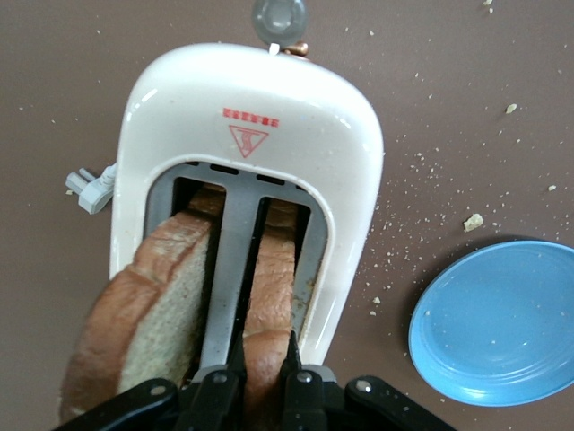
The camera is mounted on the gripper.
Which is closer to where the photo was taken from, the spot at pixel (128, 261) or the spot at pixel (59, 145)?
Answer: The spot at pixel (128, 261).
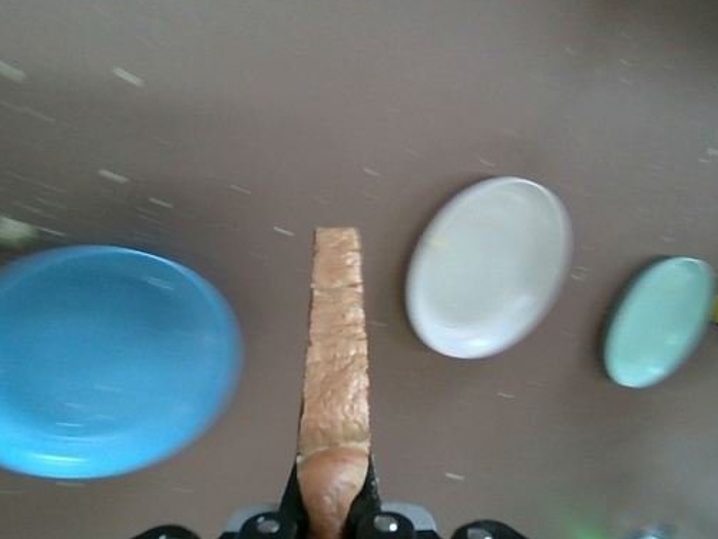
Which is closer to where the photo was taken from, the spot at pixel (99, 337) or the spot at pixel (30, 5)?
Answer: The spot at pixel (30, 5).
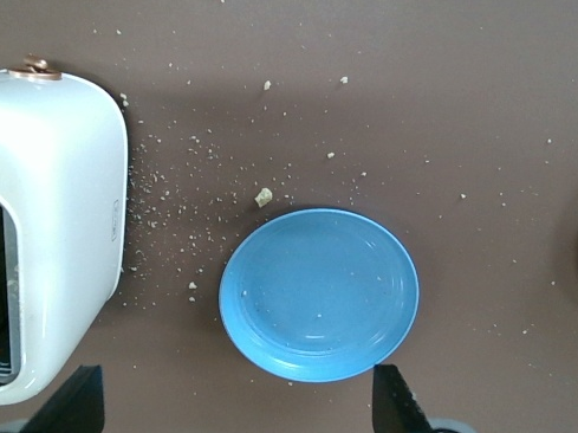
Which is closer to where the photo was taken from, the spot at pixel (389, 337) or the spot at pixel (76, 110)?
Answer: The spot at pixel (76, 110).
